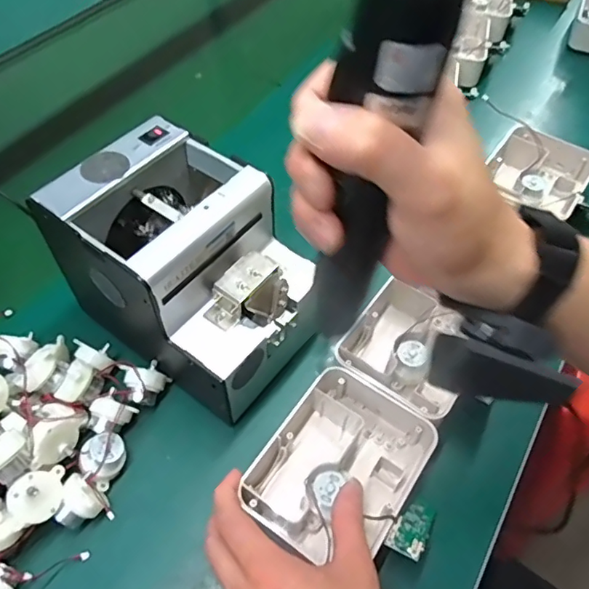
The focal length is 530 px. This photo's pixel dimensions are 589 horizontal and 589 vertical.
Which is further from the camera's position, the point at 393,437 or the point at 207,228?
the point at 393,437

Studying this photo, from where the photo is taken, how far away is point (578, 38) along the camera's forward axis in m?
0.750

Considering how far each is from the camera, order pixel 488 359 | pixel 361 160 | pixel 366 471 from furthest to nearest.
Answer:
pixel 366 471
pixel 488 359
pixel 361 160

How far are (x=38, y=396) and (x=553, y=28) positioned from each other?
0.942 metres

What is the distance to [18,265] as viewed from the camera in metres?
0.532

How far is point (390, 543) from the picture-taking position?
338 millimetres

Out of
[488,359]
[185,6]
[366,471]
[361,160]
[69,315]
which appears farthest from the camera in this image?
[185,6]

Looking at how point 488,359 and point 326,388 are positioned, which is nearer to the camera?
point 488,359

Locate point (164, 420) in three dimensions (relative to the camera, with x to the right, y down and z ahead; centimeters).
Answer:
(-10.4, 10.1, 42.4)

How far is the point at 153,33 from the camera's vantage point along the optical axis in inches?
42.19

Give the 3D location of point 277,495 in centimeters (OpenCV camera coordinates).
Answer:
(-1.2, 14.6, 38.3)

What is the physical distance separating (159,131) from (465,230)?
278 mm

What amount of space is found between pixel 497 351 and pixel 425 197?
0.301 feet

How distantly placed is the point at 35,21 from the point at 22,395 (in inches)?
35.34

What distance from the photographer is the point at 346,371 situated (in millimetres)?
408

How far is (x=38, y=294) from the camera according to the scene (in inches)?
19.98

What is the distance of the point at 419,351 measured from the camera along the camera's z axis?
419 mm

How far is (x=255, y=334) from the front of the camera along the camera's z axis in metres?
0.384

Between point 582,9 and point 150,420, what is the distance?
0.822m

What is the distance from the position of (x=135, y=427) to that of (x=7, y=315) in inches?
7.19

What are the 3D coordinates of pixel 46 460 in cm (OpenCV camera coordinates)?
(-17.1, 11.5, 36.4)

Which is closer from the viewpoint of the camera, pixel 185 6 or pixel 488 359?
pixel 488 359

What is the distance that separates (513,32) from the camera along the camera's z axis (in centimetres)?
80.2
